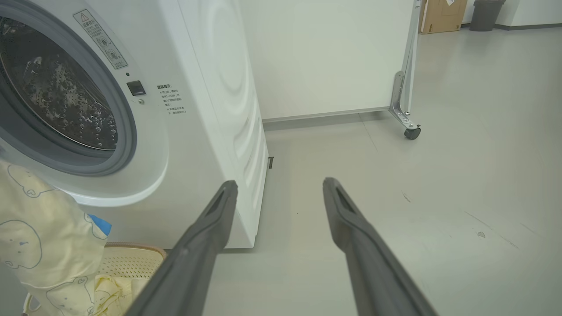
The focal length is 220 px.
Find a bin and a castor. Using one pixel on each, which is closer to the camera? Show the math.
Bin: at (485, 13), depth ≈ 216.1 cm
Castor: at (412, 131), depth ≈ 86.7 cm
Depths: 86.7 < 216.1
Answer: castor
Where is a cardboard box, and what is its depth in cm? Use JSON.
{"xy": [441, 16], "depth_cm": 223.6}
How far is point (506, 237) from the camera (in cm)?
51.5
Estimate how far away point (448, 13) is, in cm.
222.9
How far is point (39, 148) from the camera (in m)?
0.429
